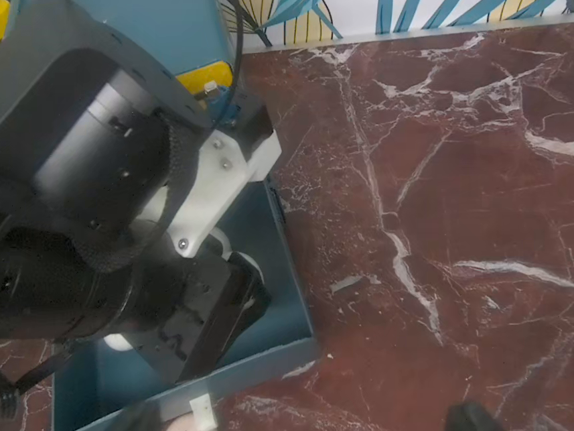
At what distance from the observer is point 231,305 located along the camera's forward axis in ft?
0.851

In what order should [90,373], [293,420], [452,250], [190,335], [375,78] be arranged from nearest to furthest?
[190,335], [90,373], [293,420], [452,250], [375,78]

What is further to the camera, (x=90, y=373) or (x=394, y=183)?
(x=394, y=183)

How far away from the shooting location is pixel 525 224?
450 mm

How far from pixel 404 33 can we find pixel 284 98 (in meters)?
0.204

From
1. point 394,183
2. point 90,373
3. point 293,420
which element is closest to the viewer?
point 90,373

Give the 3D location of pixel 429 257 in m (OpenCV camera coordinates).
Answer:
(0.143, 0.036, 0.453)

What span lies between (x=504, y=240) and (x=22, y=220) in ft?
1.378

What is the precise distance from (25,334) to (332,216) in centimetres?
34.9

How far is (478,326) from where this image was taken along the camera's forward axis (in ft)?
1.356

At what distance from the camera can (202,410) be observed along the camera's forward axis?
33.3cm

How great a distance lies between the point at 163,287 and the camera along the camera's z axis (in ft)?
0.790

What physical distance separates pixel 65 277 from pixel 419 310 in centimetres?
32.9

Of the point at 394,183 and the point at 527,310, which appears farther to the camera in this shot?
the point at 394,183

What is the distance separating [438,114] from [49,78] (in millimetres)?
483

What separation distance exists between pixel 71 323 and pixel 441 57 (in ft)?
1.778

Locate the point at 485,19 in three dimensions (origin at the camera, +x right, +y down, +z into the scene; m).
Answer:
(0.289, -0.267, 0.624)

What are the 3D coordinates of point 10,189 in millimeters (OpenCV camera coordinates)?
(-89, -9, 148)

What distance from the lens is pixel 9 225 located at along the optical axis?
158mm

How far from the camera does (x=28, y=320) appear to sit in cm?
18.2

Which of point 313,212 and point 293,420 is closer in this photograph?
point 293,420

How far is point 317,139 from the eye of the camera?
555 millimetres

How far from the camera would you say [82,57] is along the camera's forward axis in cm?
13.7
